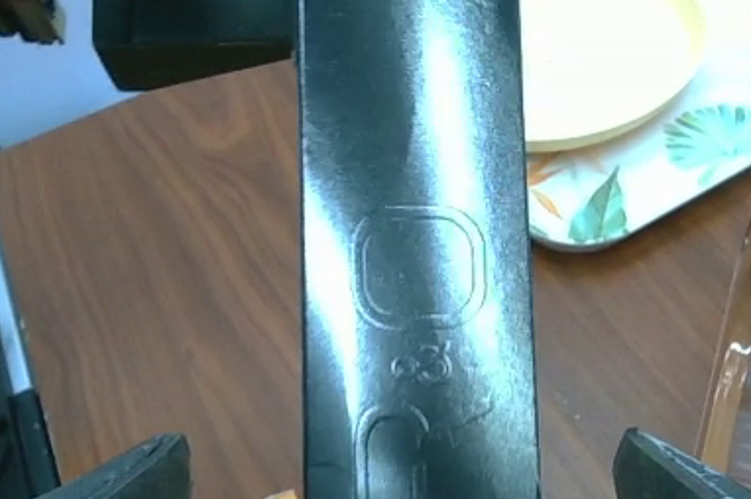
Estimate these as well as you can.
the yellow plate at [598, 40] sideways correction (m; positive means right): 0.13
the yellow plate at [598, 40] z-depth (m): 0.50
